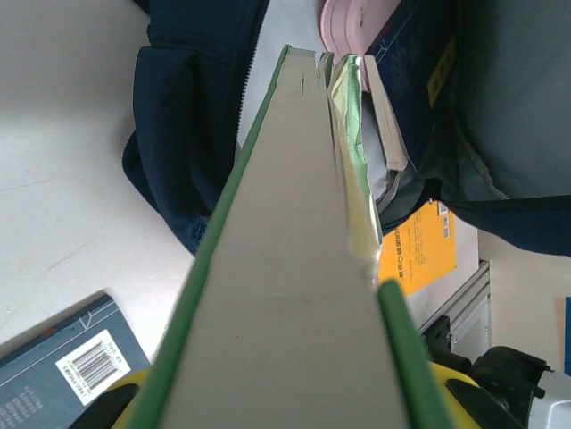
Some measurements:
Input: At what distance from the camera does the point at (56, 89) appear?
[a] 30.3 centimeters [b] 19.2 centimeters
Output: b
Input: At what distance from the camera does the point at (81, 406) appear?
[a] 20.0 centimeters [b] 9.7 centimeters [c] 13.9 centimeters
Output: a
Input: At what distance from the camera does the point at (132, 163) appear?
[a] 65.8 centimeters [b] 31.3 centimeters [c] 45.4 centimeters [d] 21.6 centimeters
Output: d
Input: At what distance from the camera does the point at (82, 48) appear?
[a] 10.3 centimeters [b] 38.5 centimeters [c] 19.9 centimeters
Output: c
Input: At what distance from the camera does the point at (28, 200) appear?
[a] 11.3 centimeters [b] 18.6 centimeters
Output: b
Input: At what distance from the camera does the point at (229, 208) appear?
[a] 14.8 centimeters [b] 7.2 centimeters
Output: b
